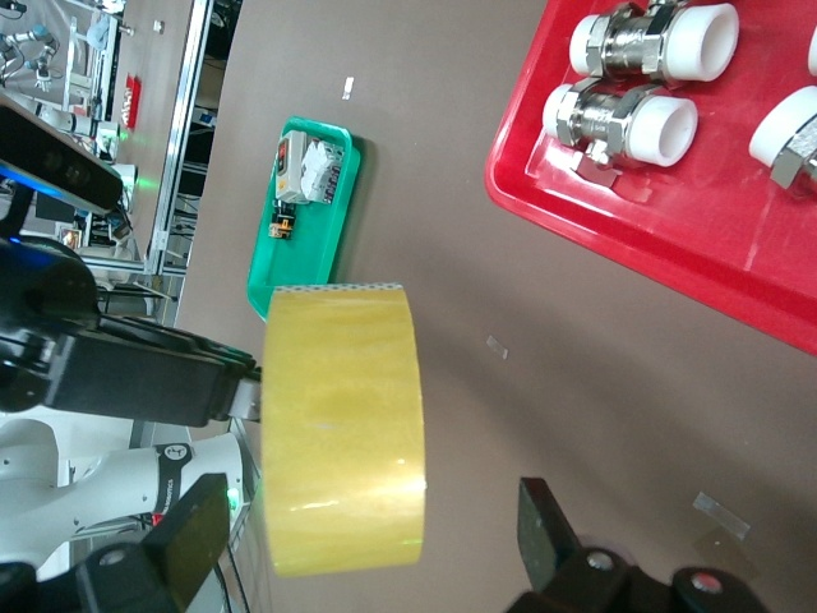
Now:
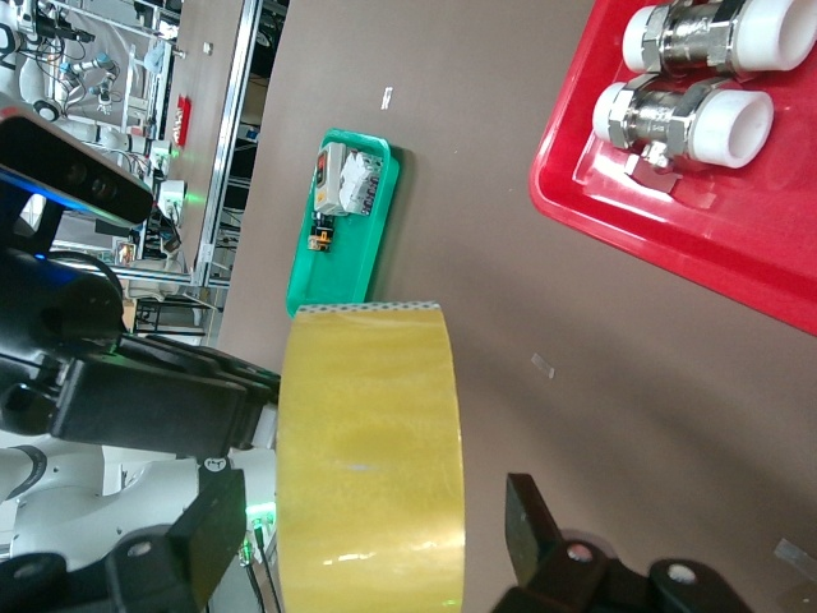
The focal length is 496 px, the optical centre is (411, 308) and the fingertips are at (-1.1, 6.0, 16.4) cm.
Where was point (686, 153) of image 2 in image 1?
[623, 152]
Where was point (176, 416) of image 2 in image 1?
[160, 388]
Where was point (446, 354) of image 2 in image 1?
[408, 328]
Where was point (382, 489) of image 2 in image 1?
[354, 441]
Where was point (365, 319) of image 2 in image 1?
[337, 298]
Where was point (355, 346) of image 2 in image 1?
[329, 320]
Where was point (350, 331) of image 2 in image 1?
[324, 307]
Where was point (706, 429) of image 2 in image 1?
[640, 400]
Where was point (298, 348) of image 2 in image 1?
[278, 321]
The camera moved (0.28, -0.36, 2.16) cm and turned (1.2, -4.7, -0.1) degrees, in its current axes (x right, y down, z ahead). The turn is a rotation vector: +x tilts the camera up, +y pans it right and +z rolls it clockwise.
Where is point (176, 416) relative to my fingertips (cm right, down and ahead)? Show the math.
Same point in image 1: (160, 388)
Lens distortion: small
Corrected for the turn = (160, 388) rotated by (-1.2, 4.7, 0.1) degrees = (208, 395)
Shift in x = 208 - 176 = 32 px
Pixels from centre = 208 - 411 = -203 px
Depth = (focal length * move right - pixels from centre * move ahead) / shift = (496 * 0.28 - (-203) * 2.16) / 32 = (138.88 - (-438.48)) / 32 = 577.36 / 32 = 18.0 cm
Right of the camera = (x - centre x) * depth / focal length = (176 - 411) * 18.0 / 496 = -8.5 cm
Down from the camera = (y - centre y) * depth / focal length = (416 - 308) * 18.0 / 496 = 3.9 cm
From the fingertips = (right, down, depth) - fingertips = (-8.5, 3.9, 18.0) - (-1.1, 6.0, 16.4) = (-7.4, -2.1, 1.6) cm
Between the fingers? no
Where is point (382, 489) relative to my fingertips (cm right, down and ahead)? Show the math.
Same point in image 1: (354, 441)
Lens distortion: small
Corrected for the turn = (354, 441) rotated by (-1.2, 4.7, 0.1) degrees = (394, 451)
Shift in y = 451 - 489 = -38 px
Pixels from centre = 451 - 308 = 143 px
Depth = (focal length * move down - pixels from centre * move ahead) / shift = (496 * (-0.36) - 143 * 2.16) / (-38) = (-178.56 - 308.88) / (-38) = -487.44 / (-38) = 12.8 cm
Right of the camera = (x - centre x) * depth / focal length = (382 - 411) * 12.8 / 496 = -0.7 cm
Down from the camera = (y - centre y) * depth / focal length = (489 - 308) * 12.8 / 496 = 4.7 cm
From the fingertips = (right, down, depth) - fingertips = (-0.7, 4.7, 12.8) - (-1.1, 6.0, 16.4) = (0.4, -1.3, -3.6) cm
Between the fingers? maybe
